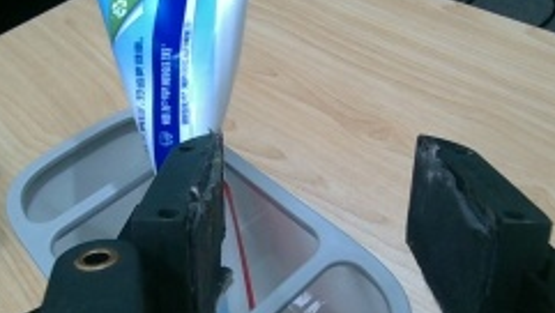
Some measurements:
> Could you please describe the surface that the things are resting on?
They are on a light wood-grain tabletop.
> What's the 3D distance the spot at pixel column 348, row 180 to the spot at pixel column 526, row 261?
24.8 cm
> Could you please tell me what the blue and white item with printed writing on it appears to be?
A tube, likely toothpaste
> the depth at the toothpaste tube @ column 176, row 56?
14.8 cm
> Measure the straight-line distance from the toothpaste tube @ column 176, row 56 to the spot at pixel column 346, row 224.
18.1 cm
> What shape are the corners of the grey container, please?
Rounded
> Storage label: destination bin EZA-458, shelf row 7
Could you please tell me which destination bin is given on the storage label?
EZA-458
